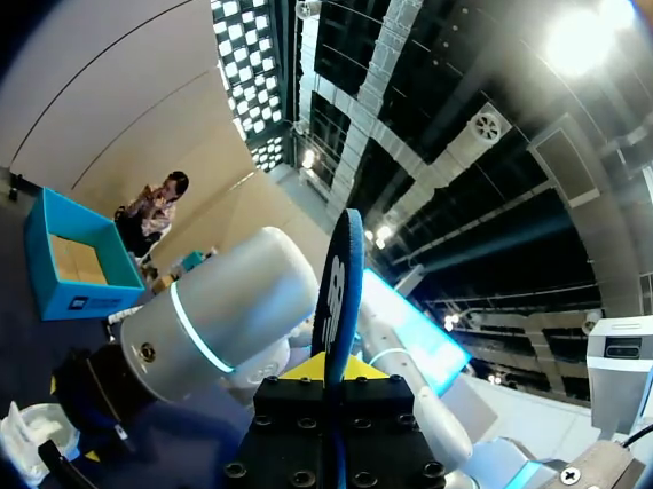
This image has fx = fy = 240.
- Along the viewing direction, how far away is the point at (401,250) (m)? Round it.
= 7.7
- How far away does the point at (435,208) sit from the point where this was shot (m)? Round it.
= 5.8
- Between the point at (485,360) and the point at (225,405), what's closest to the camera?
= point at (225,405)
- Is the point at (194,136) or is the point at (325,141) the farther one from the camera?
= point at (325,141)
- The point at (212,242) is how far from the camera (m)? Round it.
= 2.4
